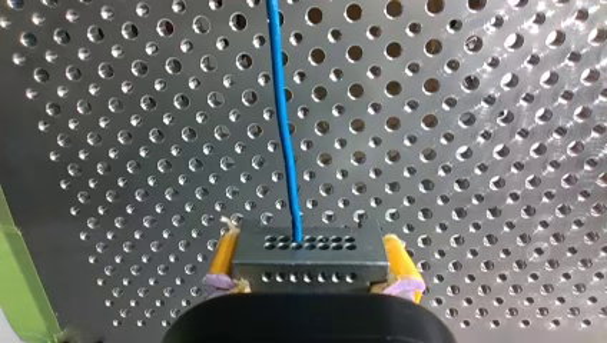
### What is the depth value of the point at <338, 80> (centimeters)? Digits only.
23.7

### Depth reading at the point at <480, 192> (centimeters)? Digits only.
25.9

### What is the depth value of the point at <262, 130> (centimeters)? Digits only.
25.4

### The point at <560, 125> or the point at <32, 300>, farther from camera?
point at <32, 300>

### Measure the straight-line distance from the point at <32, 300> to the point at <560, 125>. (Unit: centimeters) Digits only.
38.6

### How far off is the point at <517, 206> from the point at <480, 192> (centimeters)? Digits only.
2.5

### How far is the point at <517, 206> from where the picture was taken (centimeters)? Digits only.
26.2

